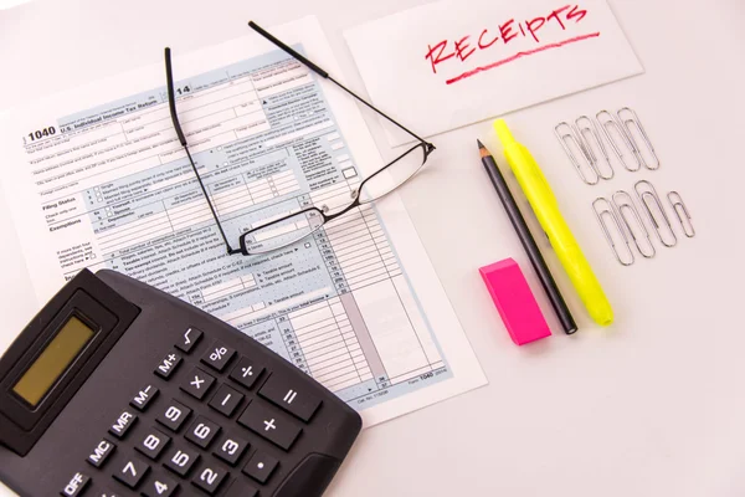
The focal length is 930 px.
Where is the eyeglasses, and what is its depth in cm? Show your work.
Pixel: (307, 215)
Opposite edges: (190, 163), (404, 183)
Span in the image = √((404 − 190)² + (183 − 163)²) = 215 px
Real span ≈ 13.4 cm
Distance from the camera = focal length × real span ÷ span in the image = 930 × 13.4 ÷ 215 = 58.0 cm
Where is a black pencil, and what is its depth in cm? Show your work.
Pixel: (528, 241)
Opposite edges: (478, 142), (573, 331)
Span in the image = √((573 − 478)² + (331 − 142)²) = 212 px
Real span ≈ 12.9 cm
Distance from the camera = focal length × real span ÷ span in the image = 930 × 12.9 ÷ 212 = 56.6 cm
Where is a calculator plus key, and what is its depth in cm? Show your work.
Pixel: (270, 424)
Opposite edges: (245, 410), (296, 437)
Span in the image = √((296 − 245)² + (437 − 410)²) = 58 px
Real span ≈ 3.1 cm
Distance from the camera = focal length × real span ÷ span in the image = 930 × 3.1 ÷ 58 = 49.7 cm
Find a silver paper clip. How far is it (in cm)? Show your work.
Pixel: (628, 206)
Opposite edges: (617, 191), (651, 257)
Span in the image = √((651 − 617)² + (257 − 191)²) = 74 px
Real span ≈ 4.7 cm
Distance from the camera = focal length × real span ÷ span in the image = 930 × 4.7 ÷ 74 = 59.1 cm
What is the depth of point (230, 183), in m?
0.583
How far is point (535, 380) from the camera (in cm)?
54.9
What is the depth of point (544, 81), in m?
0.609
